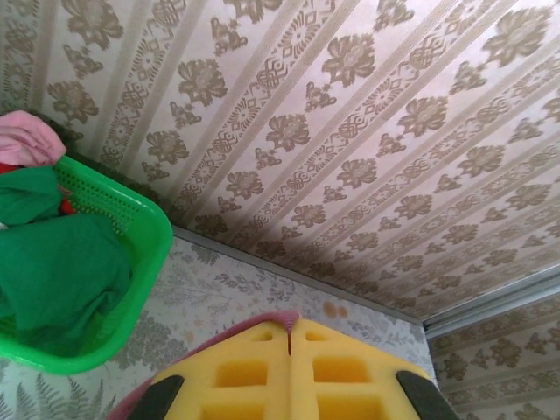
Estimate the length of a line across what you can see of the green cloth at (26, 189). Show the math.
True span ≈ 6.3 cm
Edge pixels: (22, 168), (33, 220)
Span in the image = sqrt((33 - 22)^2 + (220 - 168)^2) = 53 px
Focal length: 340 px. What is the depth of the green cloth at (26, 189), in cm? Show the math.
Depth = focal length * true span / span in the image = 340 * 6.3 / 53 = 40.4 cm
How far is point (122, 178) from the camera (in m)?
0.594
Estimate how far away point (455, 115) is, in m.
0.480
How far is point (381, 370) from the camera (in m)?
0.065
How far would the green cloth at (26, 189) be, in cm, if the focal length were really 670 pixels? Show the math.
Depth = focal length * true span / span in the image = 670 * 6.3 / 53 = 79.6 cm
